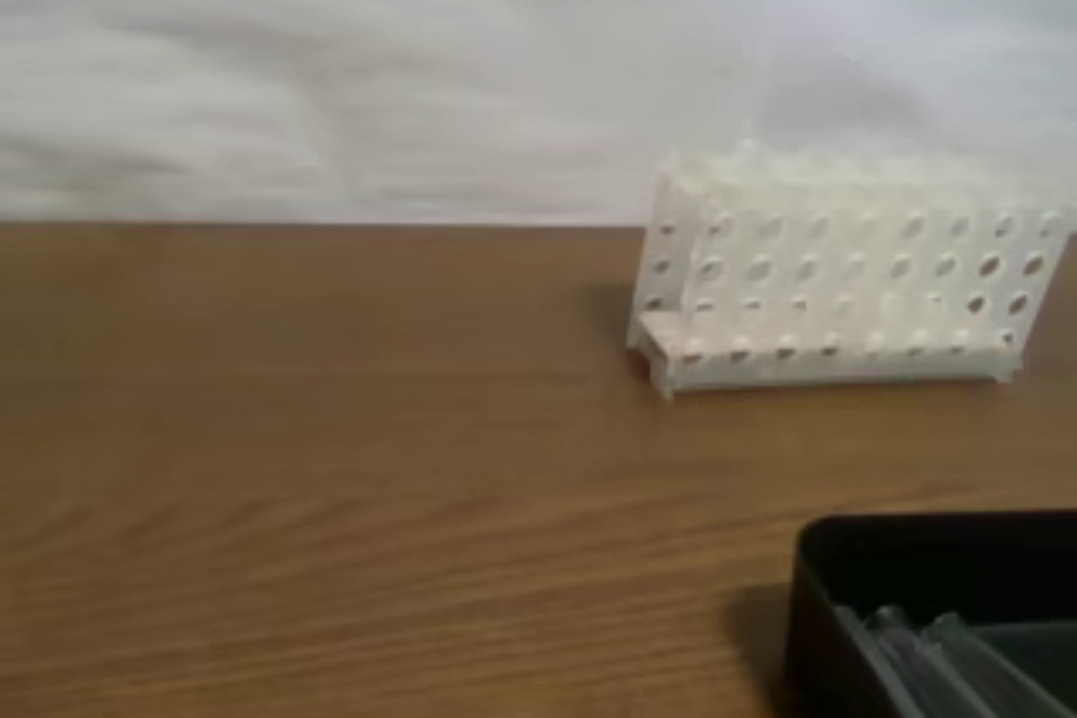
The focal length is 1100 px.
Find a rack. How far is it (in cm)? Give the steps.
Position in the image: (848, 272)
Edges: (639, 273), (1062, 256)
Apparent size = √((1062 - 639)² + (273 - 256)²) = 423 px
Real size ≈ 17.8 cm
Distance from the camera = focal length · real size / apparent size = 1100 · 17.8 / 423 = 46.3 cm
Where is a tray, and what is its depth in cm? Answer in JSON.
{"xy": [855, 645], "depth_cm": 29.2}
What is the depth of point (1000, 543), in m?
0.347
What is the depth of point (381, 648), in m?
0.342
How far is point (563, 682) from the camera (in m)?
0.334
